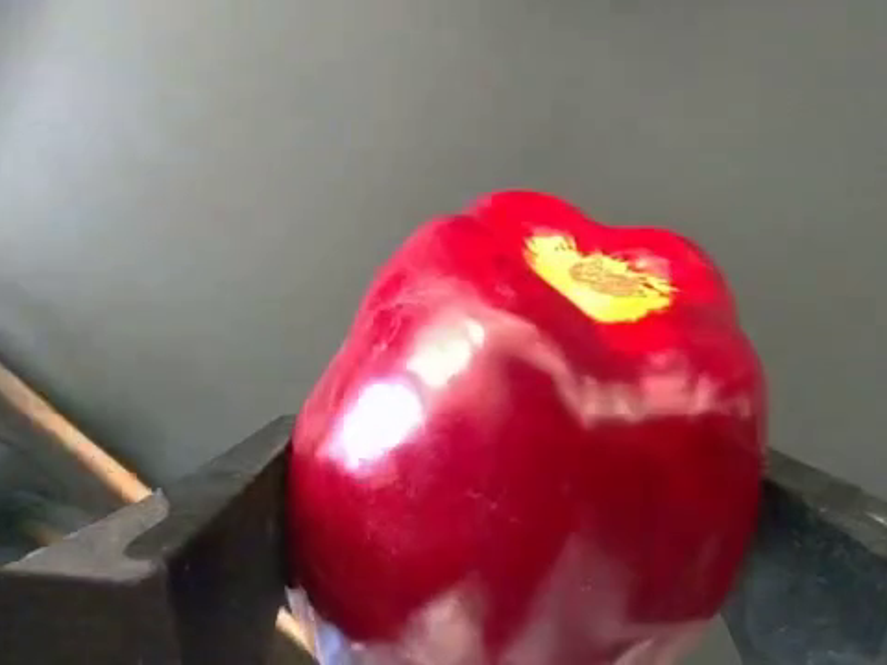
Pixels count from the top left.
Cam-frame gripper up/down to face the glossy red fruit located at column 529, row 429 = Up.
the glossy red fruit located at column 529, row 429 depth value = 63 mm.
